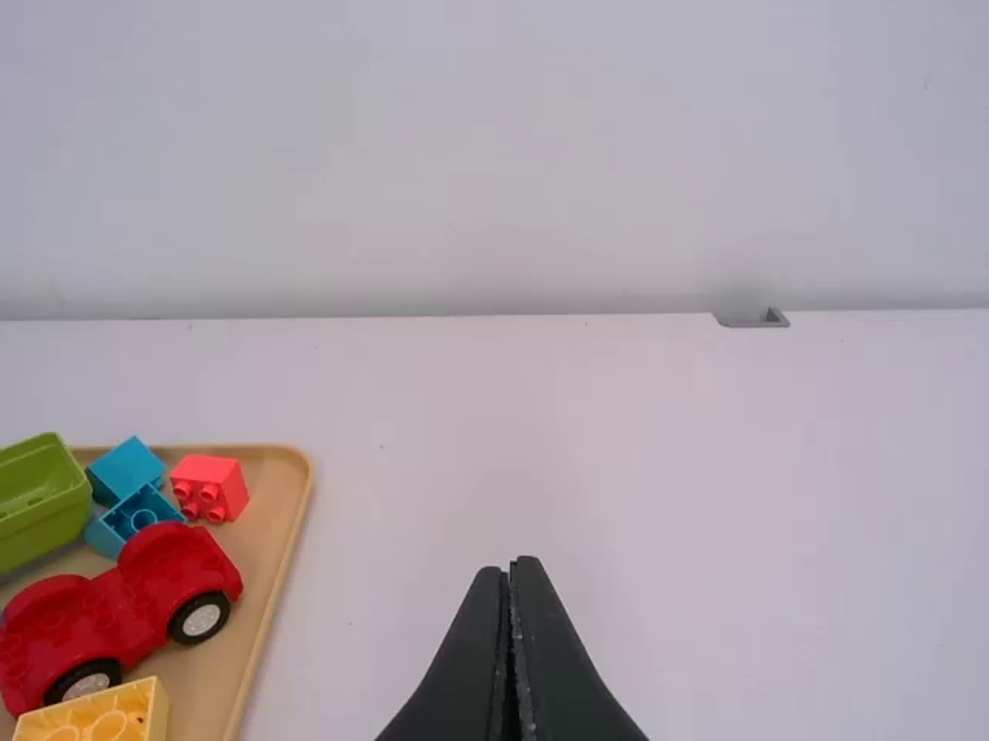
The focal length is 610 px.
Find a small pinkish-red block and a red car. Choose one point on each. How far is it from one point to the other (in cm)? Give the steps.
Small pinkish-red block: pixel (207, 488), depth ≈ 32.9 cm
Red car: pixel (132, 605), depth ≈ 27.0 cm
Difference in the image plane ≈ 4.3 cm
Depth difference = 32.9 - 27.0 = 5.9 cm
Total distance = sqrt(difference in the image plane^2 + depth difference^2) = sqrt(4.3^2 + 5.9^2) = 7.3 cm
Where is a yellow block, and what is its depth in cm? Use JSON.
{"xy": [93, 717], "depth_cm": 23.5}
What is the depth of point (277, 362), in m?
0.491
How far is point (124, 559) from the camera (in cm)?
28.6
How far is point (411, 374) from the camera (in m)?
0.480
